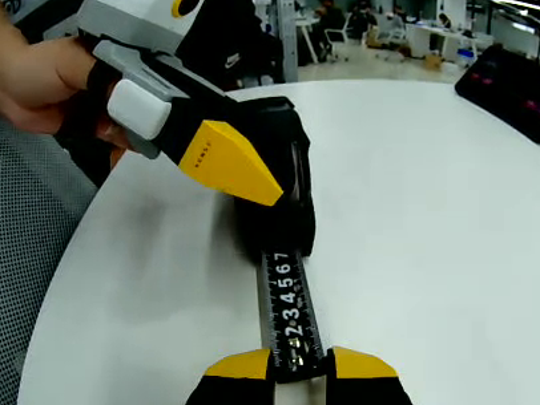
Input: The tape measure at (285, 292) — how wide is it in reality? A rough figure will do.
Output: Best guess: 2 centimeters.
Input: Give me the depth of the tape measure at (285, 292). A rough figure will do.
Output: Approximately 14 centimeters.
